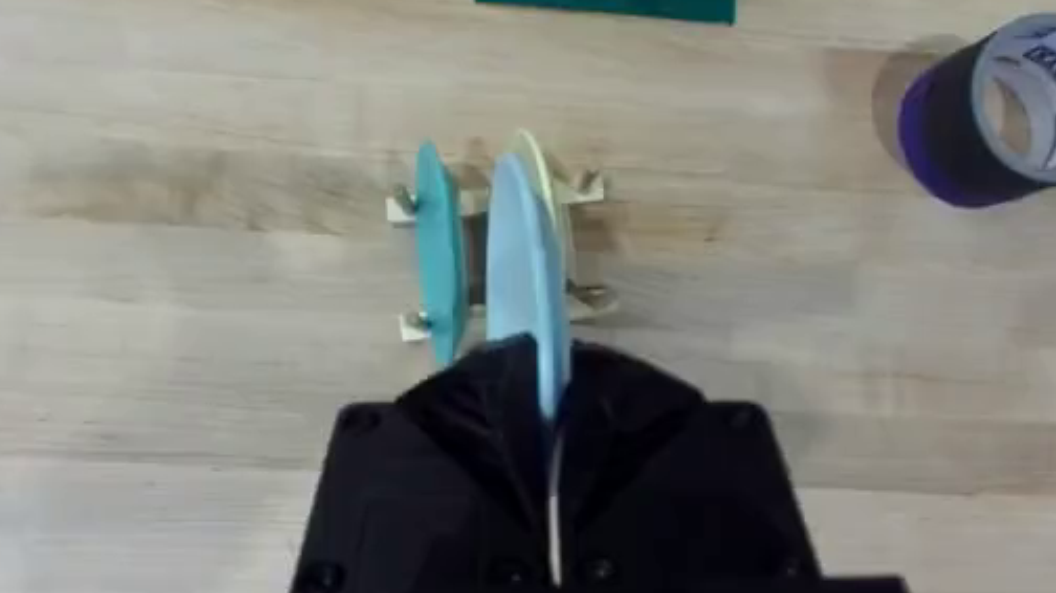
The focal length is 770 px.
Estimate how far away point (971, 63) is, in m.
0.41
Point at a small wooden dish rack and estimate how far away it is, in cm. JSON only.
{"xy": [585, 189], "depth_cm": 45.2}
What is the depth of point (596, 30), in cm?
47.0
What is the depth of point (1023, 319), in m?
0.48
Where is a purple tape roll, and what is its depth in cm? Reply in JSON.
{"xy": [1017, 105], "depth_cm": 48.3}
